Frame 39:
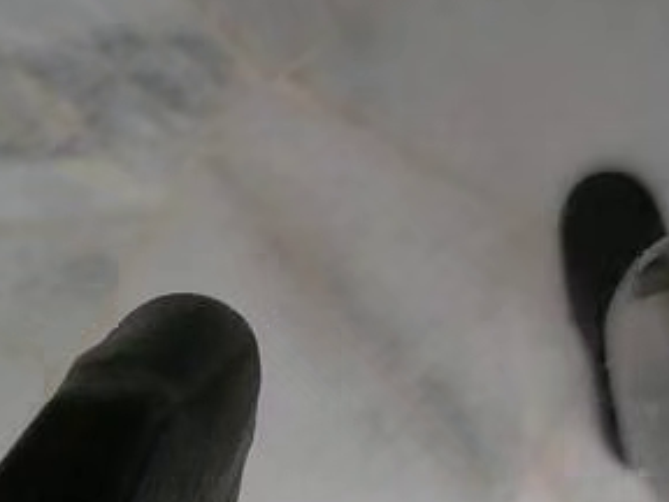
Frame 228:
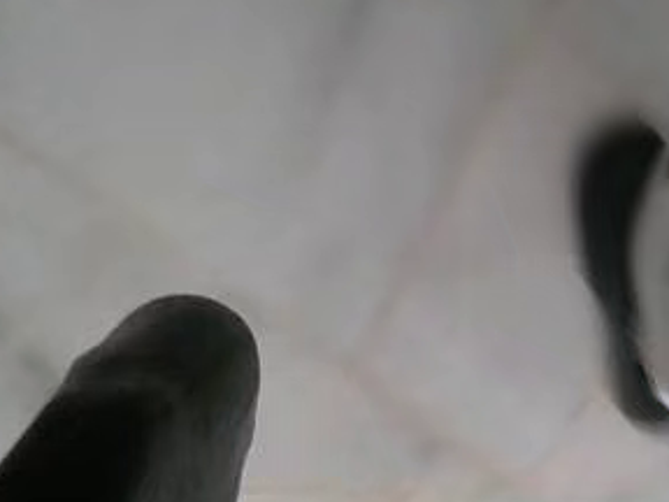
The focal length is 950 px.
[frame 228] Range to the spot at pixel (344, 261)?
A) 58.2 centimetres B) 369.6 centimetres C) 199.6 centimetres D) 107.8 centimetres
A
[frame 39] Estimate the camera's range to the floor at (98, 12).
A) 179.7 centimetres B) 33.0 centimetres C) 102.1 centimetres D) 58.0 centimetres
D
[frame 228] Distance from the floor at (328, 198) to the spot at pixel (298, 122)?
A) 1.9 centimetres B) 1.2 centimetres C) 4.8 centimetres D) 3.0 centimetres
C
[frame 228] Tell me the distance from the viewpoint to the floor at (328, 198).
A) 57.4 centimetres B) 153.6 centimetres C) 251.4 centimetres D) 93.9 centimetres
A
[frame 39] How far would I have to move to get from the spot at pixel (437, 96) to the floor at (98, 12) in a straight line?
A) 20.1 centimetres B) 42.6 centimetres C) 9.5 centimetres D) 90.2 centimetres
A
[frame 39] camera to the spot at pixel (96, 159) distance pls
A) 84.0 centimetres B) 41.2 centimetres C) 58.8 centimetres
C
